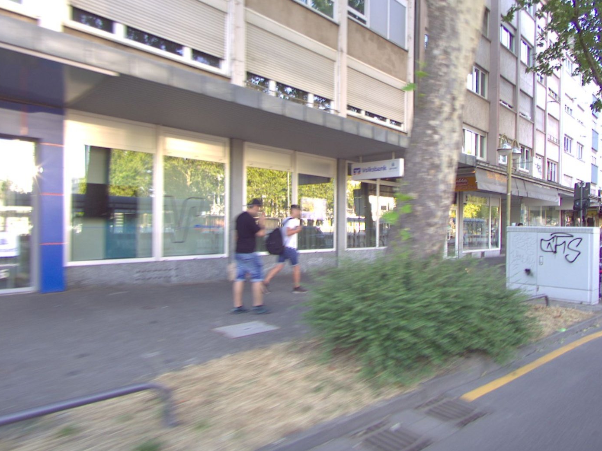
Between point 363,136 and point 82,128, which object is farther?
point 363,136

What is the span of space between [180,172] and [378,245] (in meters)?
5.81

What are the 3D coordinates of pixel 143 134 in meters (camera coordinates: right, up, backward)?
(-2.99, 1.67, -8.30)

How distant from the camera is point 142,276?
829cm

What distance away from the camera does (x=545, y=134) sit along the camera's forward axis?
85.8 feet

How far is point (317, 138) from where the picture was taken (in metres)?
9.91

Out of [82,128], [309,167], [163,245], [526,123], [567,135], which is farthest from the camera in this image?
[567,135]

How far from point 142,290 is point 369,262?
4737 mm

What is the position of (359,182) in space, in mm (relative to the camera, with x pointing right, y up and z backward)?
(1884, 1354, -13821)

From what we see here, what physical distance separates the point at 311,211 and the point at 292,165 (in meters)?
1.33

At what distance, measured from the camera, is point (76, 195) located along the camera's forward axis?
7.74 metres

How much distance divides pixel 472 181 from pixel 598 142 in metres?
27.9

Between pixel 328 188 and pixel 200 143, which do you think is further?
pixel 328 188

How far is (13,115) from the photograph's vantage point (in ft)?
21.8

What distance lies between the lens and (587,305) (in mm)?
8123

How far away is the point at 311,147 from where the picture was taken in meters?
11.0

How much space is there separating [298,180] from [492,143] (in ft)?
43.1

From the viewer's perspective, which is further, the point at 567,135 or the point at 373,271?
the point at 567,135

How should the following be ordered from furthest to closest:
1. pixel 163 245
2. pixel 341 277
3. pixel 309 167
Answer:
1. pixel 309 167
2. pixel 163 245
3. pixel 341 277

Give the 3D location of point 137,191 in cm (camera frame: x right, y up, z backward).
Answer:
(-320, 65, -857)

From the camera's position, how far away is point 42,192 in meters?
6.96

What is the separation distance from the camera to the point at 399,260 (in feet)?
14.4

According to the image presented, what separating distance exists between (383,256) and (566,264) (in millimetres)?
5965
